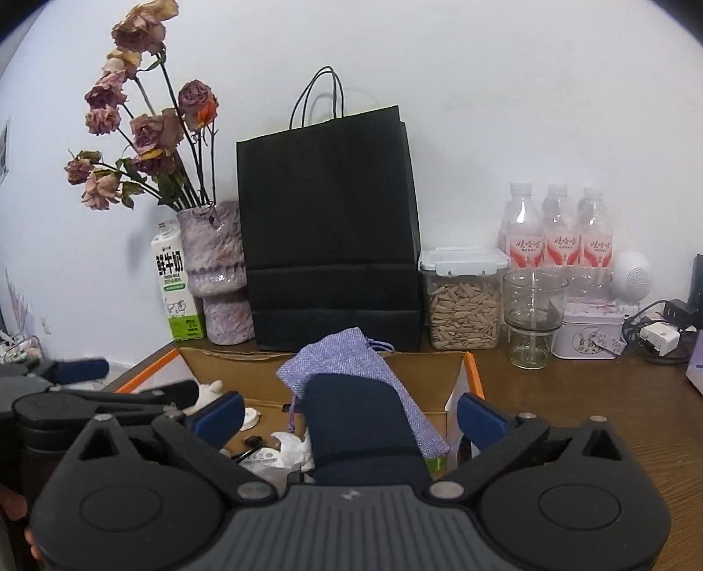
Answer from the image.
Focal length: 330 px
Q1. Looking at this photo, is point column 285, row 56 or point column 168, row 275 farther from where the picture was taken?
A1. Point column 168, row 275

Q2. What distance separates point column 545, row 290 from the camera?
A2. 38.0 centimetres

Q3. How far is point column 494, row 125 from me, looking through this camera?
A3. 40.3 centimetres

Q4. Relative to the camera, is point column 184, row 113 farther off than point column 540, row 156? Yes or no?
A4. No

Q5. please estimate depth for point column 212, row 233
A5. 46.6 centimetres

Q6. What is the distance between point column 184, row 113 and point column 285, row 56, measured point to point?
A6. 23.2 centimetres

